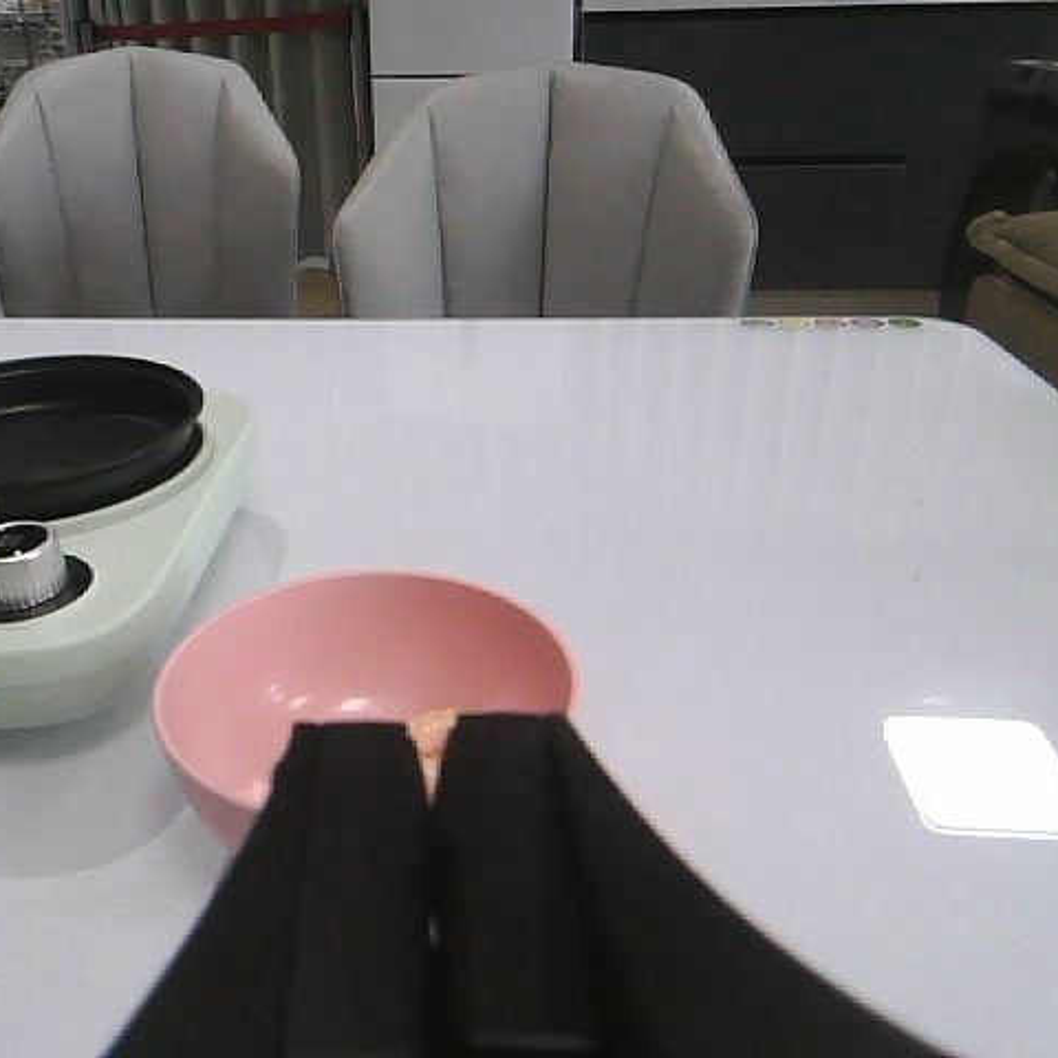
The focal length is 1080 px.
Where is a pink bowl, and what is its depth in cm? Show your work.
Pixel: (340, 644)
Endpoints: (169, 751), (522, 607)
Apparent size = sqrt((522 - 169)^2 + (751 - 607)^2) = 381 px
Actual size ≈ 12.9 cm
Distance = focal length * actual size / apparent size = 1080 * 12.9 / 381 = 36.6 cm
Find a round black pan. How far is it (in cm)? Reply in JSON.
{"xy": [42, 439], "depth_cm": 53.4}
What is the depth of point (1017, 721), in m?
0.41
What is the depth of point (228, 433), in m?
0.53
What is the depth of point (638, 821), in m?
0.09
